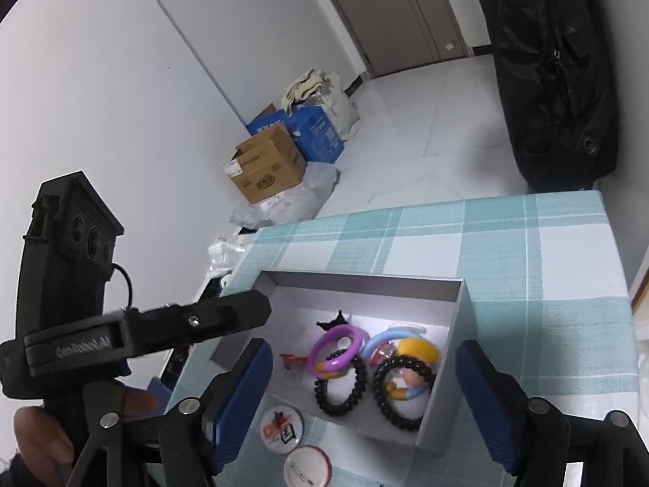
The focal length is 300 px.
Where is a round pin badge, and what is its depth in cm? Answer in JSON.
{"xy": [282, 424], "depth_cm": 21.5}
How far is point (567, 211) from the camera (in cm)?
23.2
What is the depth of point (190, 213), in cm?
104.6
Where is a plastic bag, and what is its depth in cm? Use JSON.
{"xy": [301, 201], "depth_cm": 113.0}
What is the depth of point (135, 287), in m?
0.84
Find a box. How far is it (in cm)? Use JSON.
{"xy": [265, 165], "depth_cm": 109.5}
